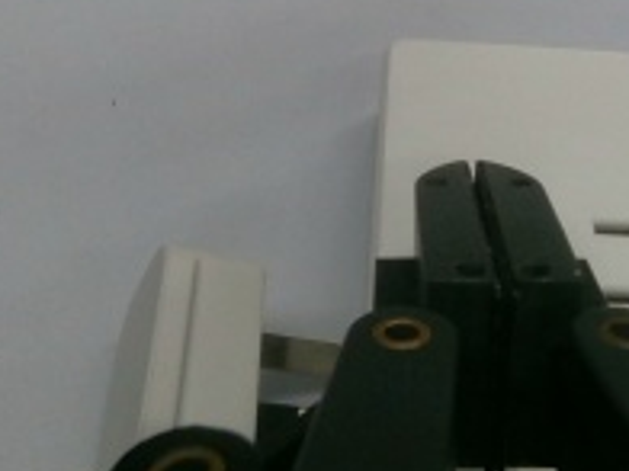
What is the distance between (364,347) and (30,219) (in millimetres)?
107

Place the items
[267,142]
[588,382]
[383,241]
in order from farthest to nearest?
[267,142], [383,241], [588,382]

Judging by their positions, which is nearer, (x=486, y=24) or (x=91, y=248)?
(x=91, y=248)

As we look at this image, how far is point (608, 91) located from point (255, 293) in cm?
7.9

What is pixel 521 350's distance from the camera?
76mm

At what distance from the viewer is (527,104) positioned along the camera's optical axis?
131mm

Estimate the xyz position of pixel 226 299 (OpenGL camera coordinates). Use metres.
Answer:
(-0.013, -0.010, -0.109)

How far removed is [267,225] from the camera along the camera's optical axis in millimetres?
150

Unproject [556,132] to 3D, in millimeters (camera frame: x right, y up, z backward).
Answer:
(46, 19, -127)

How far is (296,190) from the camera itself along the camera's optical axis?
154mm

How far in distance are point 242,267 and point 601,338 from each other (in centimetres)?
6.0

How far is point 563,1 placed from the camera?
0.576 feet

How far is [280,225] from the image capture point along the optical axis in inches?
5.91

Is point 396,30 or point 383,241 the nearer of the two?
point 383,241

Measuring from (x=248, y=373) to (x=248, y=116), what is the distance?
75mm

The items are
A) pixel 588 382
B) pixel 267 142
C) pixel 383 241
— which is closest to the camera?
pixel 588 382

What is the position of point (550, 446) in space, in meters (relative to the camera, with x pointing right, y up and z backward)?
(0.027, -0.024, -0.077)

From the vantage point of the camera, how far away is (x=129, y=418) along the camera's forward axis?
0.104 metres

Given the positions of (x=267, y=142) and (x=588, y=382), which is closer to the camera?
(x=588, y=382)

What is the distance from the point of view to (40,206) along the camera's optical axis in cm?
15.6

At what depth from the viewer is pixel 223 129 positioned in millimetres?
162

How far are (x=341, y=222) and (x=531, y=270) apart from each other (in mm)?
74

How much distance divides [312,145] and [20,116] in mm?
67
